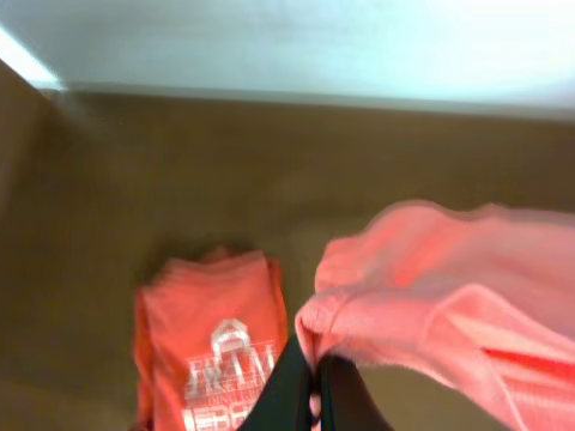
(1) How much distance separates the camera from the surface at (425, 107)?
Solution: I'd say 50.7 cm.
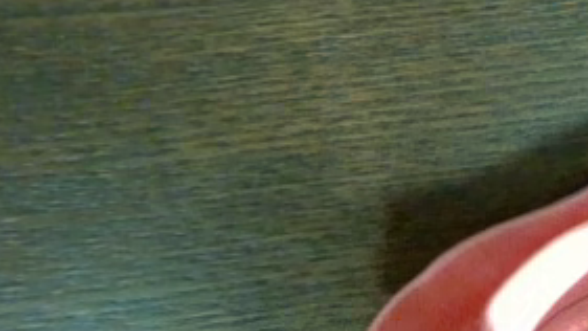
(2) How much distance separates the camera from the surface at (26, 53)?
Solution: I'd say 11.5 cm.
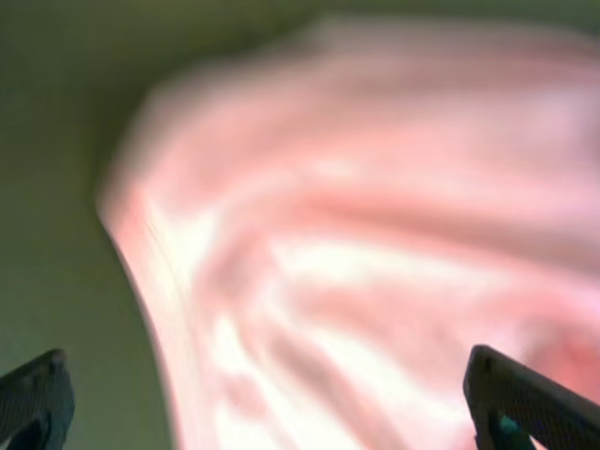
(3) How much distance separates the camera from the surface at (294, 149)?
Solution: I'd say 19.6 cm.
